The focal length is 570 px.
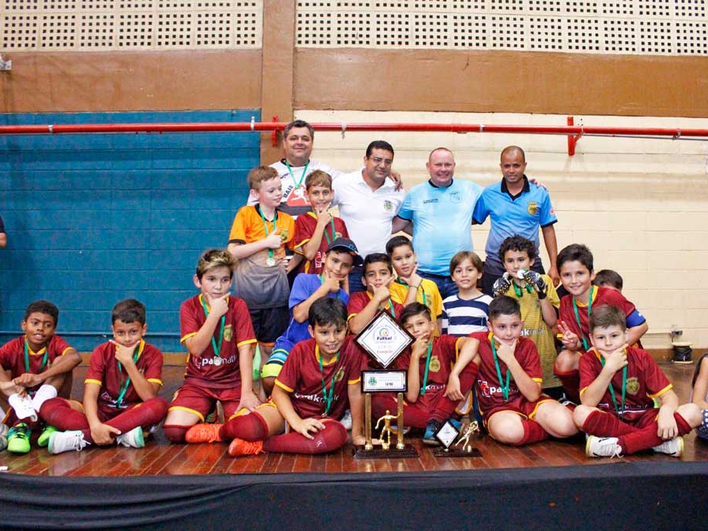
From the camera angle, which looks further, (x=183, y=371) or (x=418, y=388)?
(x=183, y=371)

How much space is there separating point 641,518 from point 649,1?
6.05 metres

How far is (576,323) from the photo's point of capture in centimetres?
332

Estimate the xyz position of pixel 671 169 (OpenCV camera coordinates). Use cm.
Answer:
(350, -106, 623)

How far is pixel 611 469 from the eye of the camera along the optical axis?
7.60 ft

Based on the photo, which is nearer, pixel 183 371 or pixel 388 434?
pixel 388 434

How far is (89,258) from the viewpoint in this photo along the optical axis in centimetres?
636

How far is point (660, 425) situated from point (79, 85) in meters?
6.41

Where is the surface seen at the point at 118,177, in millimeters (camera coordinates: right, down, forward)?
(-2561, -955, 6340)

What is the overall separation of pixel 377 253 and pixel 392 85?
3.33 m

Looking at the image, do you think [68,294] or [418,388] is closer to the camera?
[418,388]

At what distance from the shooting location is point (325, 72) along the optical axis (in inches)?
248

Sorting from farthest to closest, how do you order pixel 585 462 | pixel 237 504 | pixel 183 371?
pixel 183 371, pixel 585 462, pixel 237 504

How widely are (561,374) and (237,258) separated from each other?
83.1 inches

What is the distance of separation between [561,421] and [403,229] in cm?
200

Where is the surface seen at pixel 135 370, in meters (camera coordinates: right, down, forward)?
(-1.19, 0.58, 3.18)

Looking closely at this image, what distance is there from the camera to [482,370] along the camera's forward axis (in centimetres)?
325

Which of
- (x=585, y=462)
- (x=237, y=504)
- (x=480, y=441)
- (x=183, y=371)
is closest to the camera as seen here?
(x=237, y=504)

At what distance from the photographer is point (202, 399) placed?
336 cm

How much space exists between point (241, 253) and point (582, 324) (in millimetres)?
2124

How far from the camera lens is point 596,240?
619 centimetres

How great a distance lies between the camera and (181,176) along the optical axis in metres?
6.29

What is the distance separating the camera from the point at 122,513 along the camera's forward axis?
2.25 m
